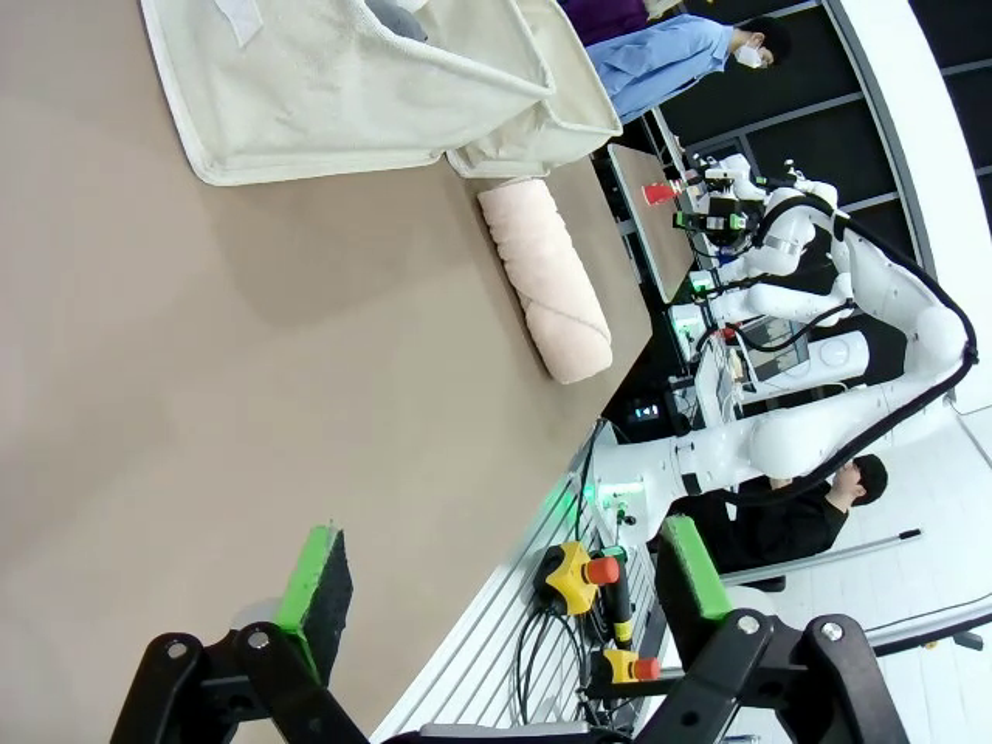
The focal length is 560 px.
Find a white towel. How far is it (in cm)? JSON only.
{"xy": [543, 264], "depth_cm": 54.4}
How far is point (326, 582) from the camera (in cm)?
11.3
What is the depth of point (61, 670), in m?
0.150
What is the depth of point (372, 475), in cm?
33.8
